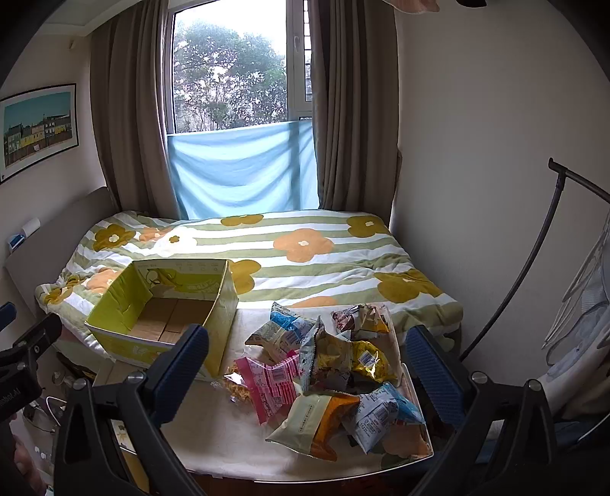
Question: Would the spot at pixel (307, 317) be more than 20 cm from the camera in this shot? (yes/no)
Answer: yes

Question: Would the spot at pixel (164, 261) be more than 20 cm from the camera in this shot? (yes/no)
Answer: yes

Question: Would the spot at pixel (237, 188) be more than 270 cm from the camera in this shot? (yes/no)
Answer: no

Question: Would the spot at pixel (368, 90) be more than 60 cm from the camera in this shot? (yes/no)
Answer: yes

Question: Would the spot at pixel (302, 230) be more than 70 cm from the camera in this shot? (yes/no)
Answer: yes

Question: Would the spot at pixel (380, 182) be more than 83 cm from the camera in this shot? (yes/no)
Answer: yes

